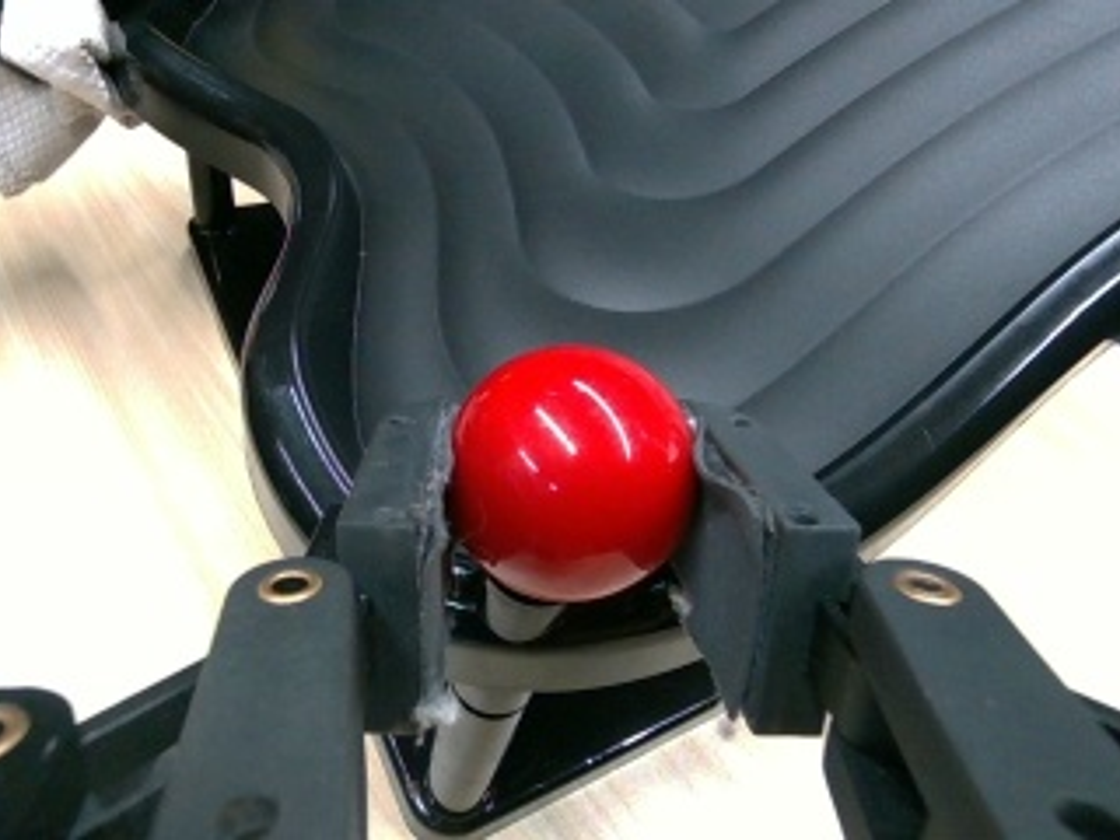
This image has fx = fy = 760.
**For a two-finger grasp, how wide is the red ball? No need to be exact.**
Maybe 3 cm.

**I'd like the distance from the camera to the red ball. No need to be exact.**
Around 9 cm.

